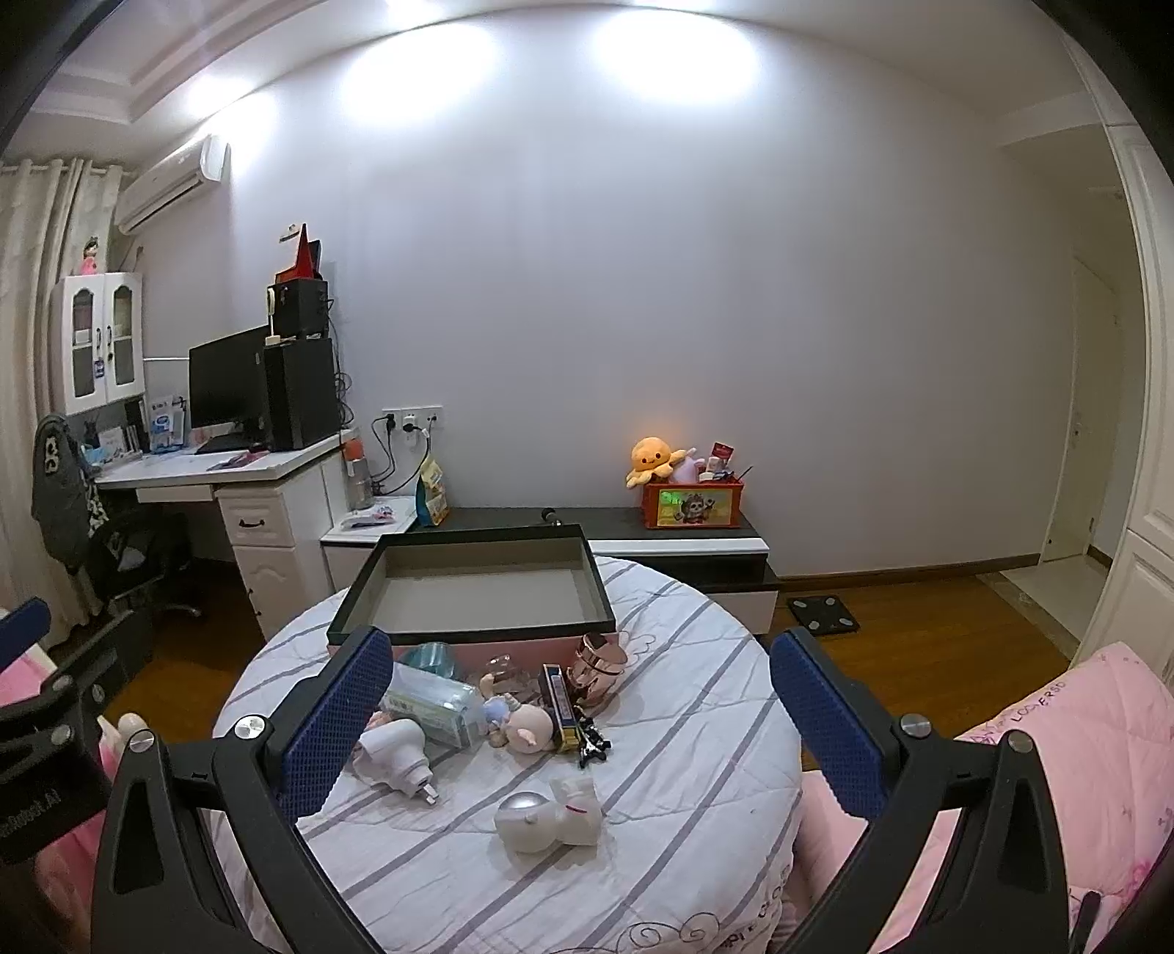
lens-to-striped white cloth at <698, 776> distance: 11.4 inches.
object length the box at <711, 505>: 13.0 inches.
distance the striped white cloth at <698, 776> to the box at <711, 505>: 48.5 inches.
